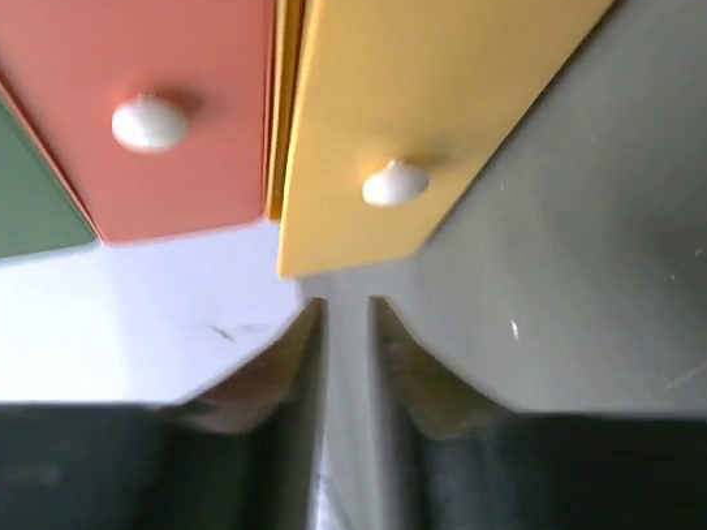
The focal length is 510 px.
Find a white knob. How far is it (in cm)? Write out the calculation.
Pixel: (401, 182)
Edge pixels: (370, 203), (420, 168)
Size in pixels = √((420 - 370)² + (203 - 168)²) = 61 px
True size ≈ 2.0 cm
Distance = focal length · true size / size in pixels = 510 · 2.0 / 61 = 16.7 cm
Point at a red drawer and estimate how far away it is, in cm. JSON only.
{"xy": [91, 13], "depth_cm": 12.3}
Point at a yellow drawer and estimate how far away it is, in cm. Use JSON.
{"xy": [442, 24], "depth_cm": 10.9}
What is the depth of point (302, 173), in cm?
15.6
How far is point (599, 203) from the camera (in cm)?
13.6
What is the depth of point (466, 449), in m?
0.039
